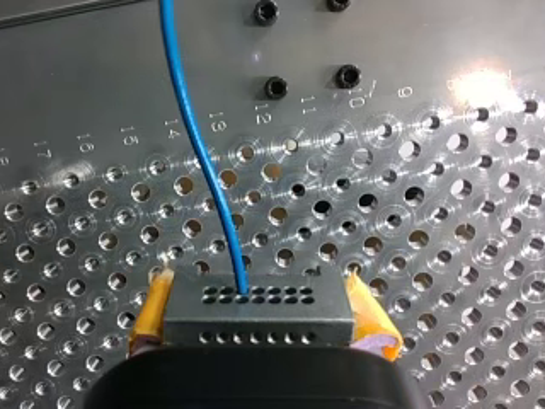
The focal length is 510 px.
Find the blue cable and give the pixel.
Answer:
(203, 161)

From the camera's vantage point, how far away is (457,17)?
214mm

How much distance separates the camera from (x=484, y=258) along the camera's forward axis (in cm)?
23.4

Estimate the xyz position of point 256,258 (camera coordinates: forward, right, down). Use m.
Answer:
(0.236, -0.007, 0.025)

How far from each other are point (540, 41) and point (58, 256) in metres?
0.23

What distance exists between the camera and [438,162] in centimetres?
22.6

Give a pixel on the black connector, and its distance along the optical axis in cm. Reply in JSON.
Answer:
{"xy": [259, 316], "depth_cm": 10.6}

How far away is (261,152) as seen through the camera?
8.89 inches

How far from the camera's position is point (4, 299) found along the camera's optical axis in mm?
242

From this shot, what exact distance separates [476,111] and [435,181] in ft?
0.11

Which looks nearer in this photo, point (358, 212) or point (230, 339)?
point (230, 339)

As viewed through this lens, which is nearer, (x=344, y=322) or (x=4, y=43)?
(x=344, y=322)

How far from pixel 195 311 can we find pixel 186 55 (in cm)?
14.1

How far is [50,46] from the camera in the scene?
21.8cm

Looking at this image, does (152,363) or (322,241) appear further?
(322,241)

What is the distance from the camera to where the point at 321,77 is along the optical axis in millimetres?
219

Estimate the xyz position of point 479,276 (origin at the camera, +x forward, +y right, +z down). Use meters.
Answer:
(0.236, 0.093, 0.033)

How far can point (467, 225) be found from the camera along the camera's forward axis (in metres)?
0.23

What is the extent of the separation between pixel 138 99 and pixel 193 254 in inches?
2.89
